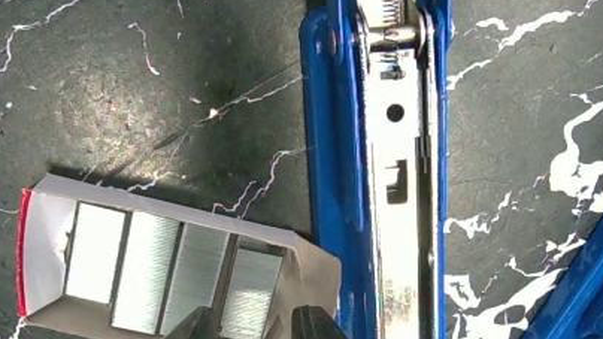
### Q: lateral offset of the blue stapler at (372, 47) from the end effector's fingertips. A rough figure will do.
Right by 26 millimeters

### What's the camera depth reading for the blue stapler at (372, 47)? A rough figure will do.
~121 millimeters

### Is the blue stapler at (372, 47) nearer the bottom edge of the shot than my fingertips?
No

